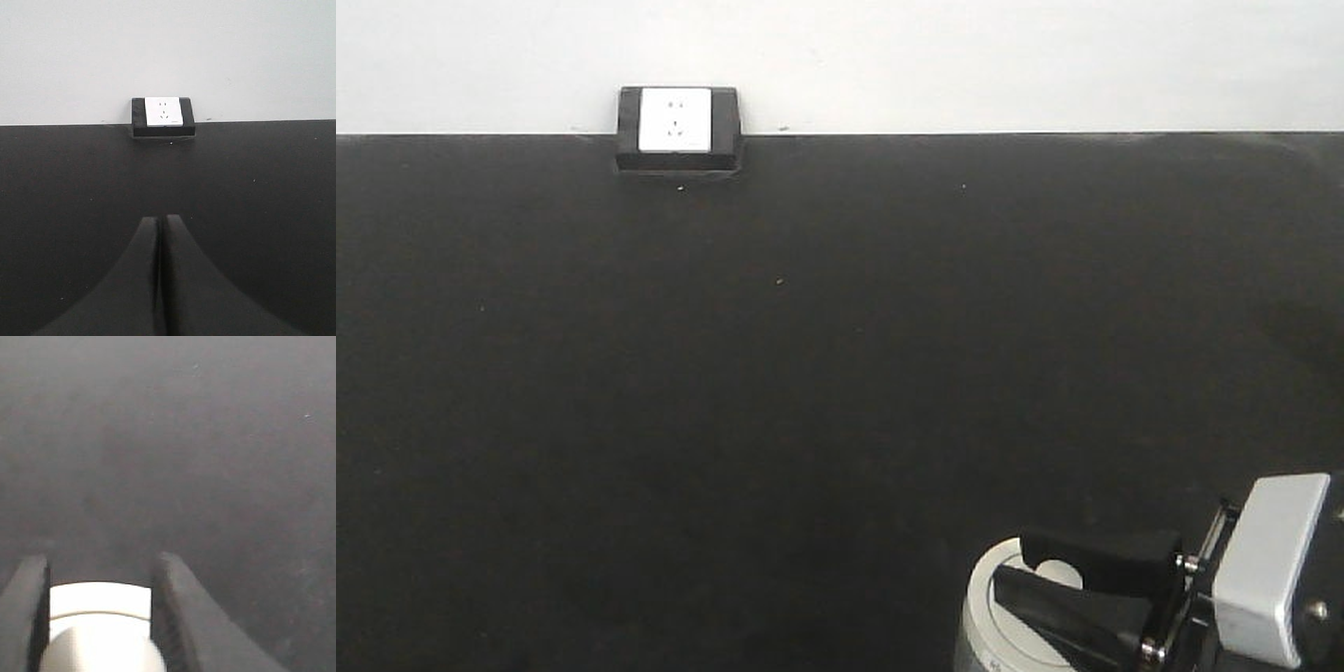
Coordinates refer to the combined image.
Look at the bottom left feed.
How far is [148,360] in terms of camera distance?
1.889ft

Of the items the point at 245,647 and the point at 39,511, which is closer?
the point at 245,647

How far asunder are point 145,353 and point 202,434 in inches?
5.87

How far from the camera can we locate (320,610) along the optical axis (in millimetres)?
355

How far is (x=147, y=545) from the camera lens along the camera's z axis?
38.8 centimetres

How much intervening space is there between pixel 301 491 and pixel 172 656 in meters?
0.344

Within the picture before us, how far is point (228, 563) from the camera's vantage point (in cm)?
37.9

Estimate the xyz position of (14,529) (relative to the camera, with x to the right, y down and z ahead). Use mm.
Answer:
(-104, 18, 395)

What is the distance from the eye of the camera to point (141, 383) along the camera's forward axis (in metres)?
0.542

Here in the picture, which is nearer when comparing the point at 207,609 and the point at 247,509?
the point at 207,609

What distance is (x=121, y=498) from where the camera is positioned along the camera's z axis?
16.60 inches

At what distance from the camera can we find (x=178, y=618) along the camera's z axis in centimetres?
9.6

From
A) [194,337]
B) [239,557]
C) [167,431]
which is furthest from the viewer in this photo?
[194,337]

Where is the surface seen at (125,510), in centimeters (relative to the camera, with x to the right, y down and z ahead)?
(-2.9, 0.5, 41.2)

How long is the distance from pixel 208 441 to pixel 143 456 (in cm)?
5.5

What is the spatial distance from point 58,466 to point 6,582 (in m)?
0.117

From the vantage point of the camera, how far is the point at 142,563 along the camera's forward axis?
0.377m
